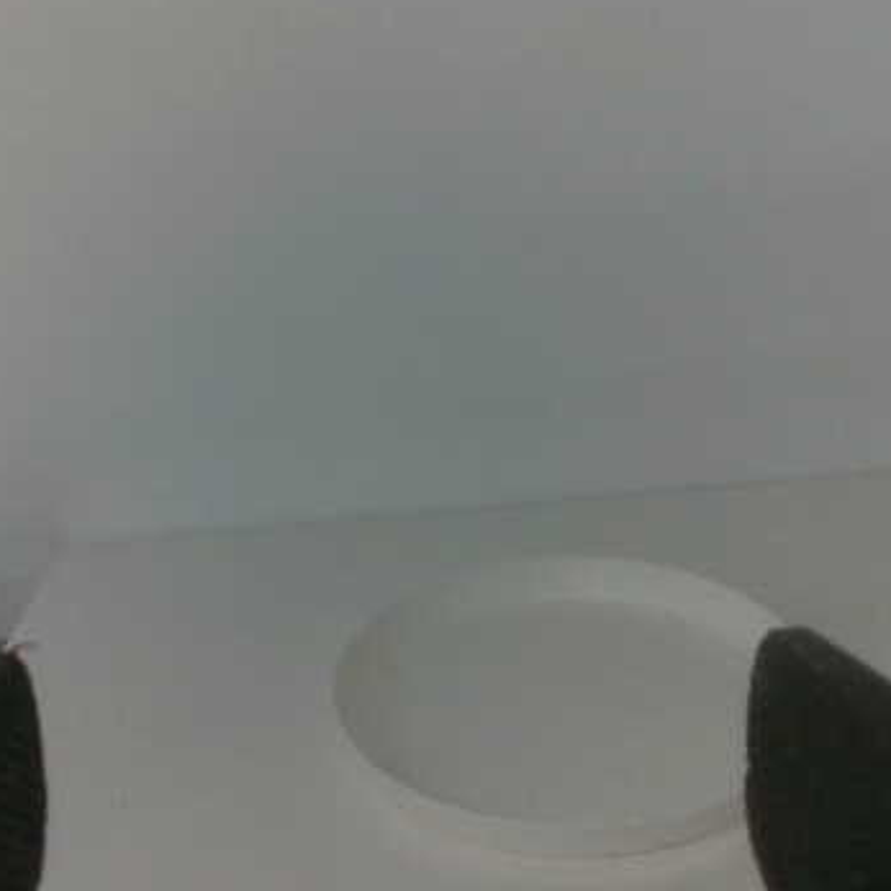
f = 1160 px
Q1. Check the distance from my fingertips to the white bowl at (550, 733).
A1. 14.0 inches

